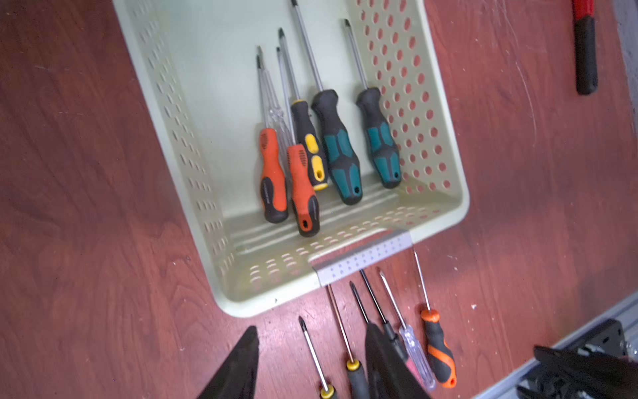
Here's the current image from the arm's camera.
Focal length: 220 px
(1) If a horizontal line sweeps up the photo from its bottom edge, which would it touch first, the black-and-yellow screwdriver seen at (355, 371) or the orange-and-black screwdriver seen at (273, 178)?
Solution: the black-and-yellow screwdriver
(2) Reading across the image the way English is read, which one comes later, the teal-and-black screwdriver seen at (382, 146) or the orange-and-black screwdriver seen at (273, 178)?
Solution: the teal-and-black screwdriver
(3) Which way should the camera pan to bring the pale green perforated bin seen at (193, 42) to the centre of the view, right or left?
Solution: left
